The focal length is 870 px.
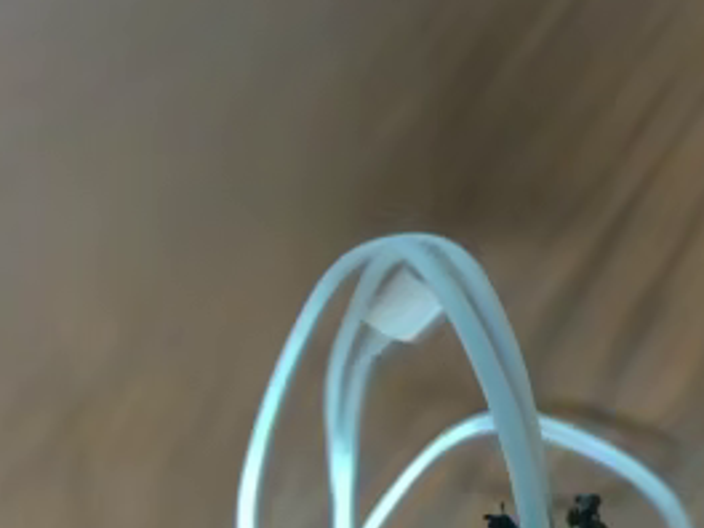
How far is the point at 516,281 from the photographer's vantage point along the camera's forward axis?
0.253 m

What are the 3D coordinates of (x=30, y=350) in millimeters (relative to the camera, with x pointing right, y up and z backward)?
(-100, -28, -302)

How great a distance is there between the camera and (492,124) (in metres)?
0.267

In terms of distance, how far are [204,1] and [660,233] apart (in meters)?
0.173

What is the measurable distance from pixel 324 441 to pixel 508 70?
127 mm

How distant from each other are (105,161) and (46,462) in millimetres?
99

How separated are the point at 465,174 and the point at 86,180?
0.128 meters

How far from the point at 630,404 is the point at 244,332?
0.120 metres

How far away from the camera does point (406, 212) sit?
0.882 ft

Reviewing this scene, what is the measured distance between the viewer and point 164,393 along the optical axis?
283mm

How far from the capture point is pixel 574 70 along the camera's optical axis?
0.261 meters

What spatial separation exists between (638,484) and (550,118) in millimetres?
112

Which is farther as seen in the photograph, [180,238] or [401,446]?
[180,238]

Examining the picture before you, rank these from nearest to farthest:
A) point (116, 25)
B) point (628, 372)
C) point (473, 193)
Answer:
point (628, 372) < point (473, 193) < point (116, 25)

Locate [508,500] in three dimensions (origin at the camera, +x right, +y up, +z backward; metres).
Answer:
(0.044, -0.067, -0.240)

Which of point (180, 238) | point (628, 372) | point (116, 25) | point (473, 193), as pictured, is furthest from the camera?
point (116, 25)

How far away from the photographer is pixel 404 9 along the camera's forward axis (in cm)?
28.5

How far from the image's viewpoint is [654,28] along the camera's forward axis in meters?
0.256

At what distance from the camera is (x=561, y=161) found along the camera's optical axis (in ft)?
0.842

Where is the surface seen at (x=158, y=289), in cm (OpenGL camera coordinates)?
(-5.9, -0.8, -29.2)

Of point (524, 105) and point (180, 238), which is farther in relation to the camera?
point (180, 238)

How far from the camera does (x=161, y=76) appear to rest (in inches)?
12.17

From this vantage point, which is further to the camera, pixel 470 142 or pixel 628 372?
pixel 470 142
